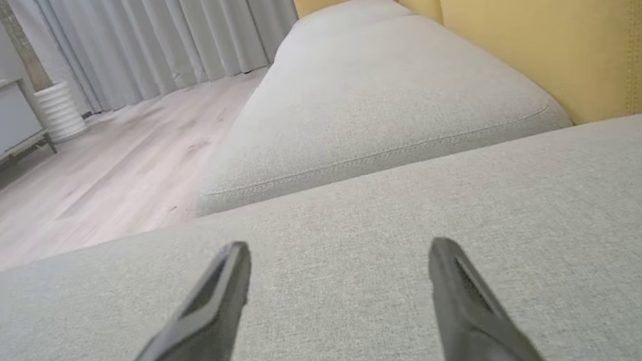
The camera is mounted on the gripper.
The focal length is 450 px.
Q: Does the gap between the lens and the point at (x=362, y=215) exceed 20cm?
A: yep
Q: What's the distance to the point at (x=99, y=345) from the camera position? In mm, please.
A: 299
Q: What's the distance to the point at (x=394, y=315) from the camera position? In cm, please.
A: 24.8
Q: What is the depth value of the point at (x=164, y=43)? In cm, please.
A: 380.5
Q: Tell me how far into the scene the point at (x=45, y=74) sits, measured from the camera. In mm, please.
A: 3300
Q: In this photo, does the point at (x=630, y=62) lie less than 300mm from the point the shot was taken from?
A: nope
